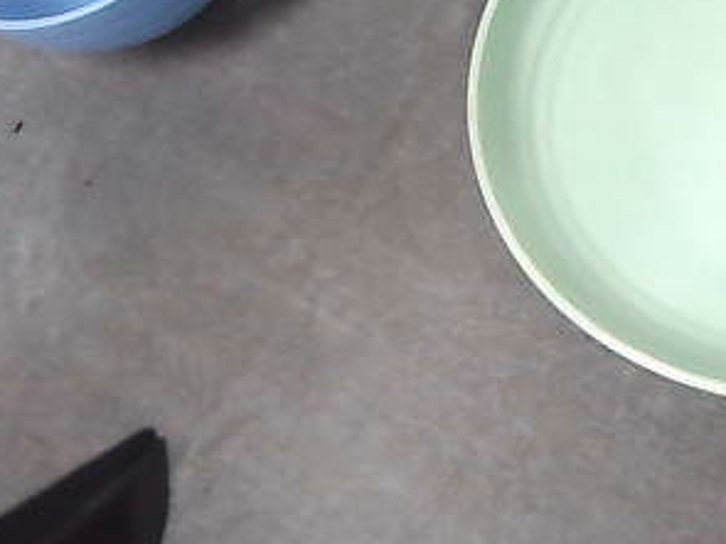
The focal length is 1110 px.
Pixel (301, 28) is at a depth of 40.6cm.
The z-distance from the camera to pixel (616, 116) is 34.5cm.
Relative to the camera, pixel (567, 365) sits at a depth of 33.0cm.
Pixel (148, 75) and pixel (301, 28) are 6.2cm apart.
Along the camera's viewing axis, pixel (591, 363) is 32.8cm out.
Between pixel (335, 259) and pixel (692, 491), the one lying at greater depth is pixel (335, 259).
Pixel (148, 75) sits 42.4cm from the camera.
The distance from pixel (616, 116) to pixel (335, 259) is 10.3cm.
